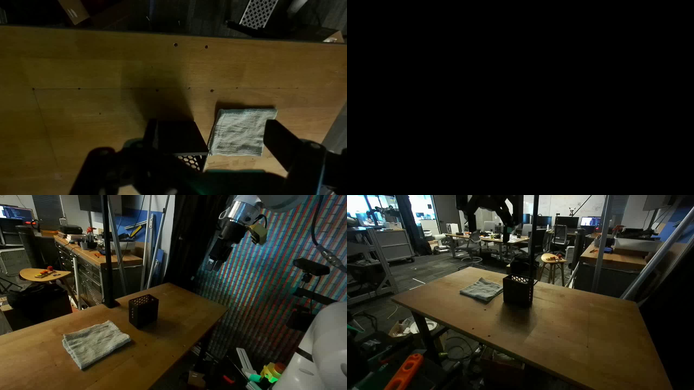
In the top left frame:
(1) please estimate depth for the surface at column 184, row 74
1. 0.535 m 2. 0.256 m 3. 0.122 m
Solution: 1
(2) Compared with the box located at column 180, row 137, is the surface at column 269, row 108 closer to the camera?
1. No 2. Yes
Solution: 1
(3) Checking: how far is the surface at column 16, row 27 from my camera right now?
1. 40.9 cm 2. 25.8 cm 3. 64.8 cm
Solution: 1
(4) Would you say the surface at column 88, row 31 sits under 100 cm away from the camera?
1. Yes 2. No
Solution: 1
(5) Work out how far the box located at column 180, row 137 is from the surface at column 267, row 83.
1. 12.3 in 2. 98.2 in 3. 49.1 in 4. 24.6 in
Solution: 1
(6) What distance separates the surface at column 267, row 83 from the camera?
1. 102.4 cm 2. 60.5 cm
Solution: 2
